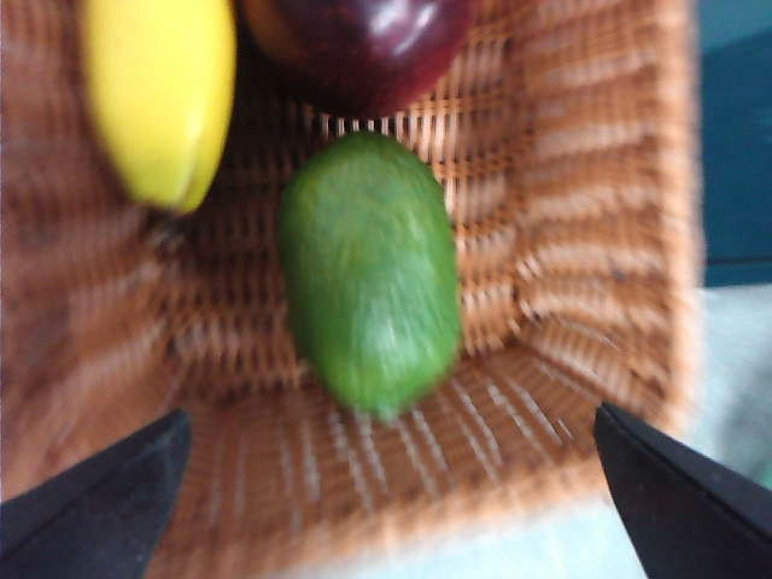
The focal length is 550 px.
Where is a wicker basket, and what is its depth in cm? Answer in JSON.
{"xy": [580, 241], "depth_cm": 19.0}
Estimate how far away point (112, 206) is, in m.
0.168
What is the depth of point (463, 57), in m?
0.209
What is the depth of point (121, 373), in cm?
16.8
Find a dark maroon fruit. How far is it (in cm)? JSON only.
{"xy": [362, 42], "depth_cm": 14.7}
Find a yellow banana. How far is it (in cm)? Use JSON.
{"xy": [163, 95], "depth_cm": 15.0}
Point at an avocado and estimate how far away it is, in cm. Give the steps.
Pixel: (370, 273)
Edges: (286, 288), (456, 264)
Size in pixels = √((456 - 286)² + (288 - 264)²) = 172 px
Real size ≈ 5.3 cm
Distance from the camera = focal length × real size / size in pixels = 550 × 5.3 / 172 = 16.9 cm
